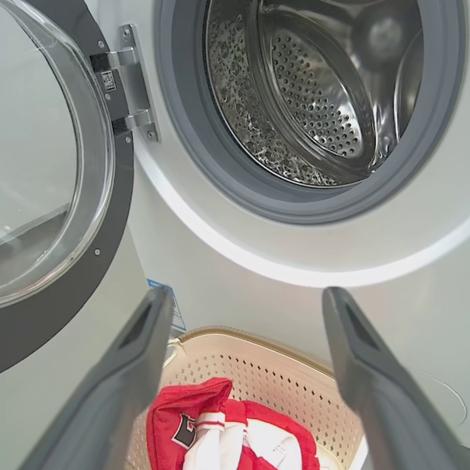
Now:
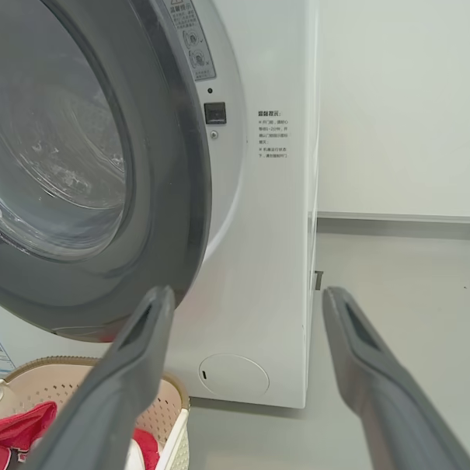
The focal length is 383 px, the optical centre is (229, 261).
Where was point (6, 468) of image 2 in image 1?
[176, 434]
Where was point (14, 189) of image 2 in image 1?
[218, 149]
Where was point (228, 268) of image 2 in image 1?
[460, 275]
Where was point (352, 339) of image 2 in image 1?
on the gripper
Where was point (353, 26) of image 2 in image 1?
out of view
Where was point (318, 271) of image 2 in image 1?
out of view
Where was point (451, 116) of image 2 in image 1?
out of view
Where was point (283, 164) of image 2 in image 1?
out of view
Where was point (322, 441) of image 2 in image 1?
out of view
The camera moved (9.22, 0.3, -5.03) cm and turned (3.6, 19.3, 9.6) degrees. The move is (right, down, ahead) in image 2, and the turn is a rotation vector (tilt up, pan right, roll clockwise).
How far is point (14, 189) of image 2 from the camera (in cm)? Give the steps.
In image 1: (218, 149)
Lens distortion: small
Without the rotation = (218, 149) rotated by (-3.6, -19.3, -9.6) degrees = (66, 182)
Parallax in x = 66 - 14 = 52 px
Pixels from centre = 66 - 229 = -163 px
Depth = (focal length · move right - pixels from centre · move ahead) / parallax = (383 · 9.22 - (-163) · (-5.03)) / 52 = (3531.26 - 819.89) / 52 = 2711.37 / 52 = 52.1 cm
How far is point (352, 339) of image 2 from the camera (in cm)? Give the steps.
In image 1: it moves with the camera, so can't triangulate
Depth ≈ 8.3 cm
